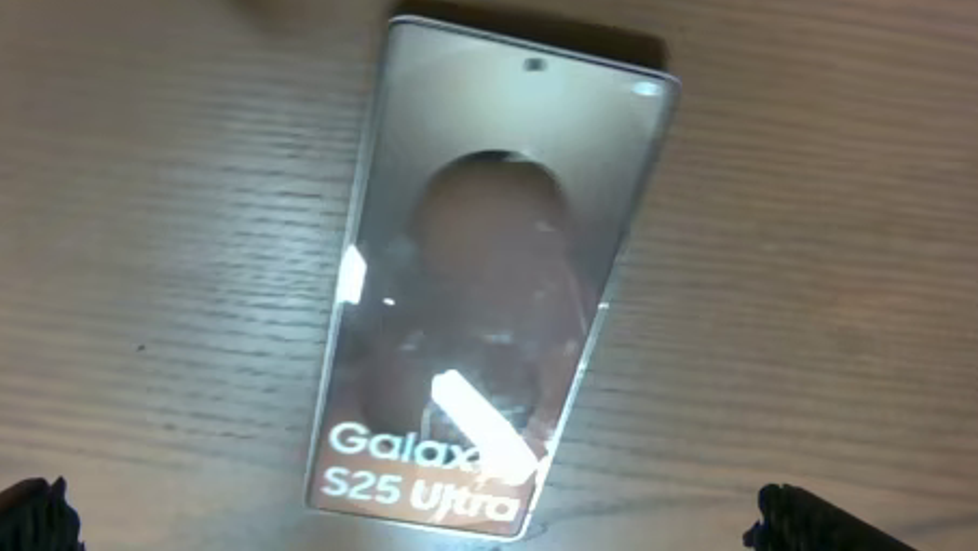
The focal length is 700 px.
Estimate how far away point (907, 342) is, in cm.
23.1
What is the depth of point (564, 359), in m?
0.225
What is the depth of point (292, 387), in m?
0.226
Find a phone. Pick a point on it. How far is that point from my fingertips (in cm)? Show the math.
Where the fingertips would meet: at (422, 524), depth ≈ 9.5 cm
Phone: at (517, 126), depth ≈ 18.8 cm
Ahead = object depth - fingertip depth = 18.8 - 9.5 = 9.3 cm
Right of the fingertips ≈ 2.4 cm
Down from the fingertips ≈ -7.4 cm
Straight-line distance = √(ahead² + right² + down²) = √(9.3² + 2.4² + (-7.4)²) = 12.1 cm
